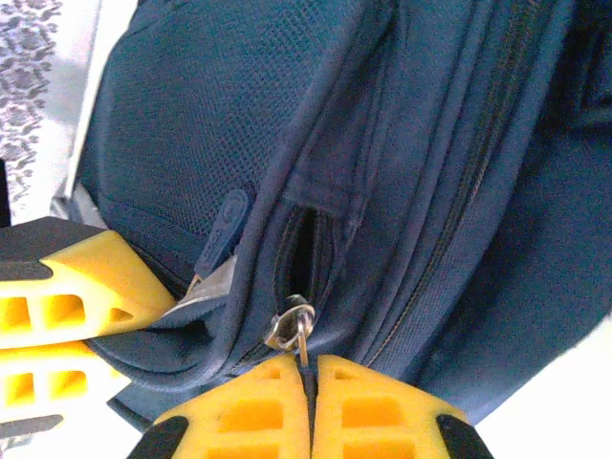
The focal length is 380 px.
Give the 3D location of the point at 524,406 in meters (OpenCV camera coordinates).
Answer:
(0.096, 0.077, 0.165)

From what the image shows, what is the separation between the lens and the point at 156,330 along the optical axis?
0.391 ft

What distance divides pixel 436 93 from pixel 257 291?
0.070 meters

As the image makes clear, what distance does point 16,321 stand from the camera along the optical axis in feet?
0.355

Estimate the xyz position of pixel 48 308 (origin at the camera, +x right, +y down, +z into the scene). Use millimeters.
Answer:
(-74, 21, 106)

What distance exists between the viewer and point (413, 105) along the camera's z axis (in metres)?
0.098

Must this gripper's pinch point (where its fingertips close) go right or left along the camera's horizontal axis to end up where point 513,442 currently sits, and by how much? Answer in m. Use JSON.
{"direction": "right", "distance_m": 0.092}

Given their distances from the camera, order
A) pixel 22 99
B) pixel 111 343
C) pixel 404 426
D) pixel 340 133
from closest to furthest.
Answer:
pixel 404 426
pixel 340 133
pixel 111 343
pixel 22 99

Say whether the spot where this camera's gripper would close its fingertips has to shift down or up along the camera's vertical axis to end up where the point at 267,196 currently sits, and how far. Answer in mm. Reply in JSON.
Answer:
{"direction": "up", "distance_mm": 44}

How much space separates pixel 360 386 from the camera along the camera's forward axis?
0.241ft

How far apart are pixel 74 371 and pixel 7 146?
0.656 m

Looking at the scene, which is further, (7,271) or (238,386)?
(7,271)

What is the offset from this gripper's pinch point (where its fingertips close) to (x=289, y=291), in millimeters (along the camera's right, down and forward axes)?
(-5, -21, 3)

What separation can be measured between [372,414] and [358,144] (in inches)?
2.44

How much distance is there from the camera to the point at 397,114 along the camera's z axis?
9.8cm

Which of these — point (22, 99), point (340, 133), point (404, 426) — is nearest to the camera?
point (404, 426)

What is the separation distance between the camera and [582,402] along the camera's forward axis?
15.1cm

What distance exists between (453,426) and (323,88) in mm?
75

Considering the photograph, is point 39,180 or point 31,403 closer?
point 31,403

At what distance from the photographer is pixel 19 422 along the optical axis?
11.4 centimetres

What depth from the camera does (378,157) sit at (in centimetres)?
9.8

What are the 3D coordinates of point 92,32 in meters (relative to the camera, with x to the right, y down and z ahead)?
(-0.355, -0.334, 0.616)

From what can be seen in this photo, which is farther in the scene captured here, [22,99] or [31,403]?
[22,99]

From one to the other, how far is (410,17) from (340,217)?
0.182 feet

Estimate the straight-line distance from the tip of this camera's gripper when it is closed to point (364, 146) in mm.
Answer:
59

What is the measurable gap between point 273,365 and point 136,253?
0.085m

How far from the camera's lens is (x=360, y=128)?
9.5cm
